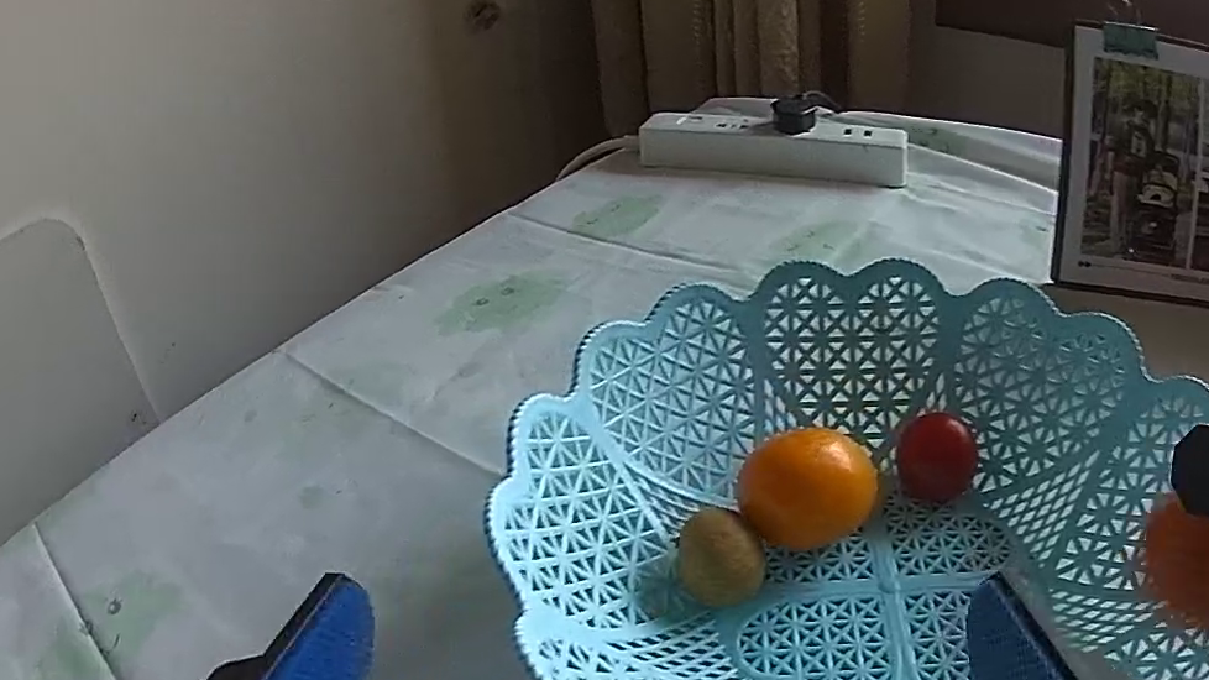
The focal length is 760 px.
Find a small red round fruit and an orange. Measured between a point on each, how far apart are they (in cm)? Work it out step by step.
Small red round fruit: at (935, 450), depth: about 23.8 cm
Orange: at (805, 485), depth: about 21.8 cm
Gap in the image plane: about 4.8 cm
Depth gap = 23.8 - 21.8 = 2.0 cm
Distance = sqrt(gap in the image plane^2 + depth gap^2) = sqrt(4.8^2 + 2.0^2) = 5.2 cm
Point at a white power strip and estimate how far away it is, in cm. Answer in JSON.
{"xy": [736, 144], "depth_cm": 50.4}
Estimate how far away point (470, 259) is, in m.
0.42
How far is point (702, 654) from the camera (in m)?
0.20
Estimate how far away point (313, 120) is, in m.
0.62
